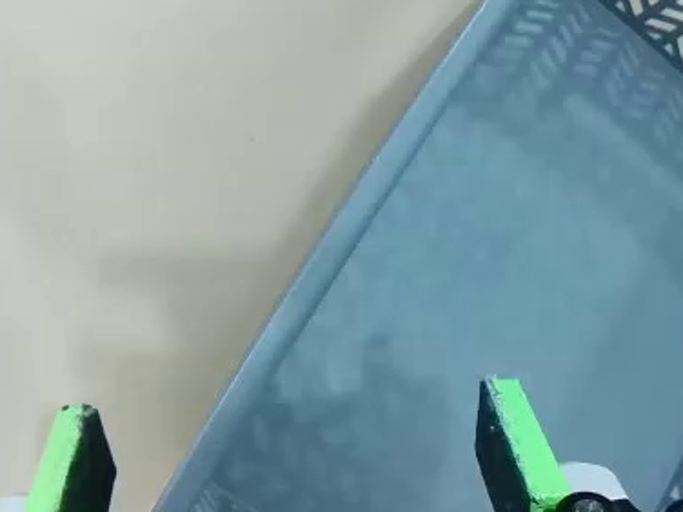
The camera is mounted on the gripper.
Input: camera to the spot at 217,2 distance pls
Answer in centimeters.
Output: 25.5 centimeters
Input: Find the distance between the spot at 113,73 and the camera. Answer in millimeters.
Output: 247 millimeters
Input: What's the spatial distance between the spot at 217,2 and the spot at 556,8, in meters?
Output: 0.153 meters
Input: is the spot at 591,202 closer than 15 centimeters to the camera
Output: No
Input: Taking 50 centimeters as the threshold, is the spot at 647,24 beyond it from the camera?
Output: No
